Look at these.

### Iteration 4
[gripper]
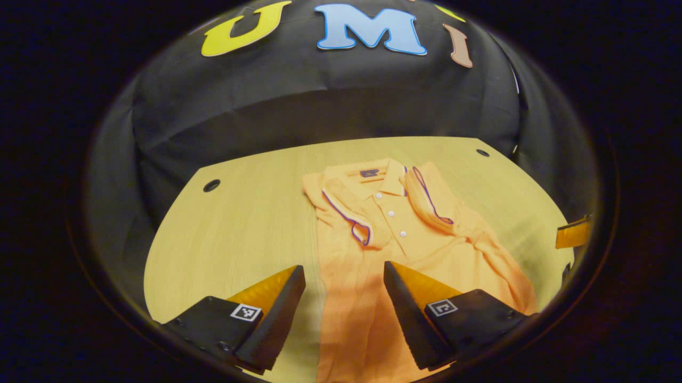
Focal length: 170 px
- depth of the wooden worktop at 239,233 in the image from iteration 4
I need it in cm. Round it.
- approx. 25 centimetres
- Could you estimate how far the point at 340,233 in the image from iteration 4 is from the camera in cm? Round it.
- approx. 23 centimetres

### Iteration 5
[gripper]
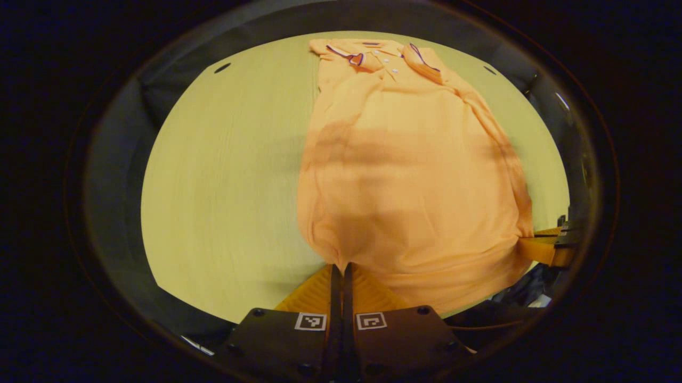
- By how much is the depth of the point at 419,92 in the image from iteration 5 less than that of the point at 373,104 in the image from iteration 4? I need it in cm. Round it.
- 28 centimetres

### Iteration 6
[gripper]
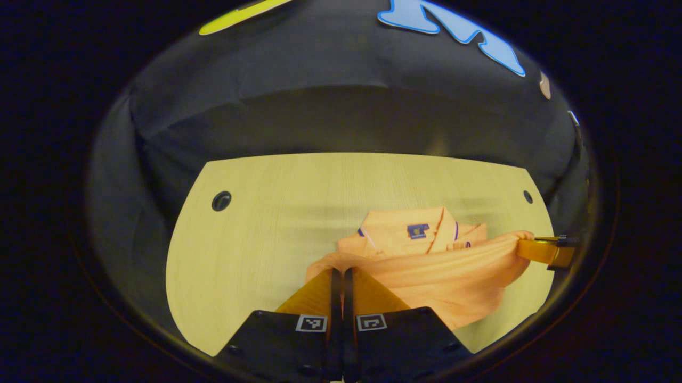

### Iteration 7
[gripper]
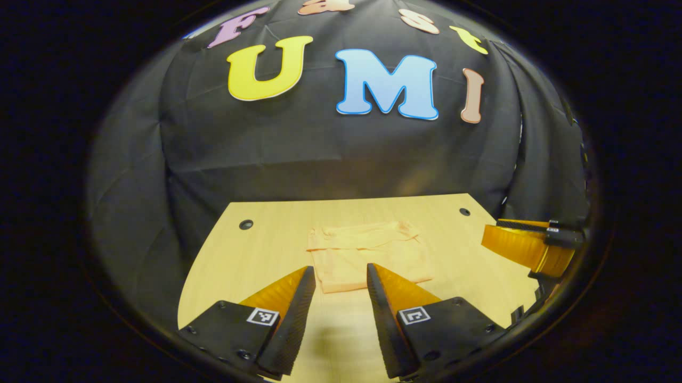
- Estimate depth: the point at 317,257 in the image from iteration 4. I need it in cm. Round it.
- approx. 21 centimetres
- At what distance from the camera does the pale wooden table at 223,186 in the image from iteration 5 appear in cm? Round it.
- approx. 17 centimetres
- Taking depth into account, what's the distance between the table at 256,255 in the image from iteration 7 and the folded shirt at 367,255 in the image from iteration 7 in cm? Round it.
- approx. 36 centimetres
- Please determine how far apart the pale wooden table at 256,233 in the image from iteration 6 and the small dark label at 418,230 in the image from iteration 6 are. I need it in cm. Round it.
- approx. 31 centimetres
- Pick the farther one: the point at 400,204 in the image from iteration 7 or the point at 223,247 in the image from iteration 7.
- the point at 400,204 in the image from iteration 7
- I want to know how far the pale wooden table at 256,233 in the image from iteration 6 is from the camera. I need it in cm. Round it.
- approx. 29 centimetres
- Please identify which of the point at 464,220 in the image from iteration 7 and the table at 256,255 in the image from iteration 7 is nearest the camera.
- the table at 256,255 in the image from iteration 7
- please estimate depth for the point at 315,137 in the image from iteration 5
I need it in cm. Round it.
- approx. 16 centimetres
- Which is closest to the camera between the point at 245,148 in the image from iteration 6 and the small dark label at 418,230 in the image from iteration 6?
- the small dark label at 418,230 in the image from iteration 6
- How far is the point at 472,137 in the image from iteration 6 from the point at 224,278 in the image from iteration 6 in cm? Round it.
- approx. 69 centimetres
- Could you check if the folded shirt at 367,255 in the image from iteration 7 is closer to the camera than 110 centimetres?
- yes
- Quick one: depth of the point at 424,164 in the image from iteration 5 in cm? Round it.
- approx. 15 centimetres
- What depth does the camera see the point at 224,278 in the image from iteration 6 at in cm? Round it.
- approx. 23 centimetres
